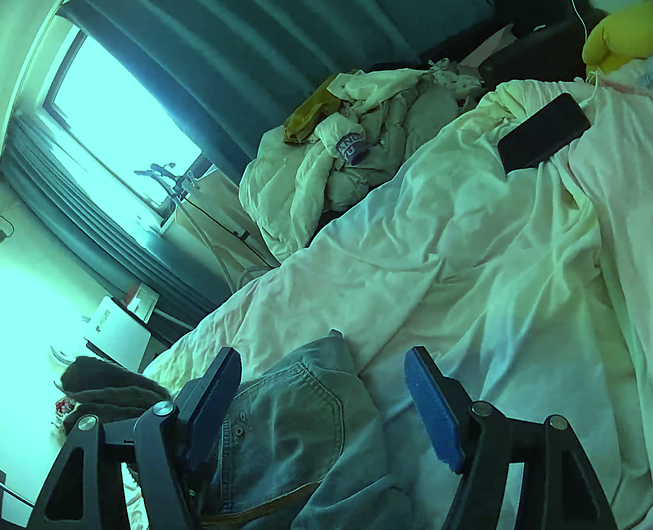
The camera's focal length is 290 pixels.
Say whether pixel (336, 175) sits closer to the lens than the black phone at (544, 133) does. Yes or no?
no
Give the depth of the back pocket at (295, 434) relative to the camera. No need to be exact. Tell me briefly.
0.25 m, roughly.
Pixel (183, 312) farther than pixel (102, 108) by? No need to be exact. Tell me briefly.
Pixel (183, 312) is farther by 0.69 m.
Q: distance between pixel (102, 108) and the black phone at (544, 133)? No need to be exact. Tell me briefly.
approx 2.02 m
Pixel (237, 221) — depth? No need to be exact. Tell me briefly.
Approximately 1.38 m.
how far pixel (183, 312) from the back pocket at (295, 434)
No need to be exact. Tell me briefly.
I'd say 1.87 m.
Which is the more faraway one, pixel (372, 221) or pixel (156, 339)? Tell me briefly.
pixel (156, 339)
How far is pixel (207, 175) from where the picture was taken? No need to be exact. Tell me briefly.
Close to 1.35 m.
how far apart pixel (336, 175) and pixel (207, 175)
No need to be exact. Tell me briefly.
0.83 m
